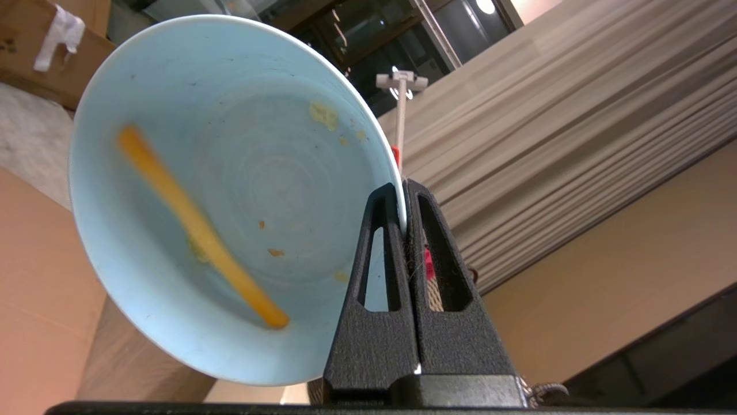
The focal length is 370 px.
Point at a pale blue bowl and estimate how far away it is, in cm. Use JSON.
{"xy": [213, 79], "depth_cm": 14.5}
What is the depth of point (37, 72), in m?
1.124
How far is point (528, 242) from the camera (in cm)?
168.0
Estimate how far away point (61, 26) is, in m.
1.079
